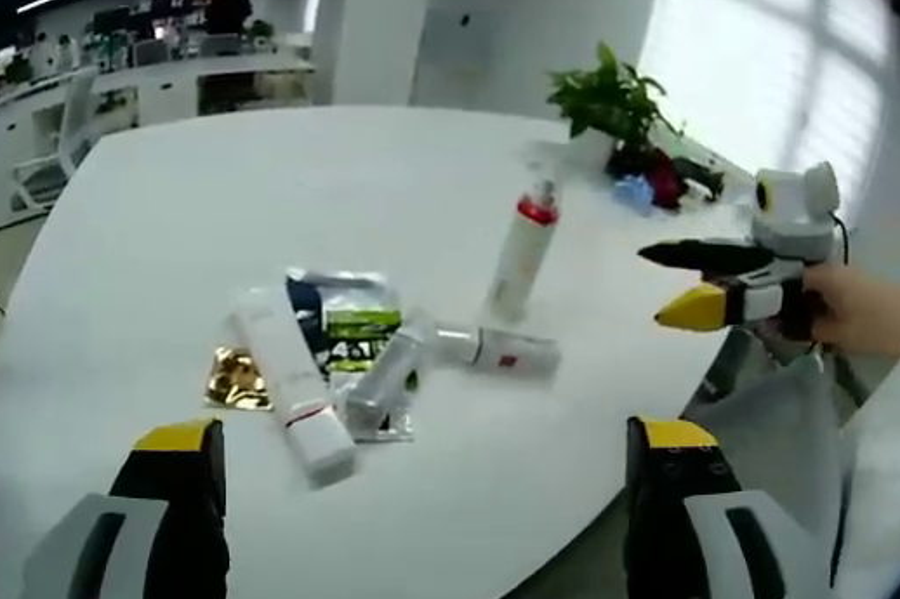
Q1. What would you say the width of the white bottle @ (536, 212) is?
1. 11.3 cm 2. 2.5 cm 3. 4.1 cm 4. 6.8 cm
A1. 3

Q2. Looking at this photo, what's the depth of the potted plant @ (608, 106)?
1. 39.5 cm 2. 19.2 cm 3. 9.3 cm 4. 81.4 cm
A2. 4

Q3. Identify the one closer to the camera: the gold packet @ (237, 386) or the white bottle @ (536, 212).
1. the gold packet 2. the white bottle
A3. 1

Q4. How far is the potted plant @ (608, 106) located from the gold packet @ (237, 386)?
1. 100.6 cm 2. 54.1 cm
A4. 1

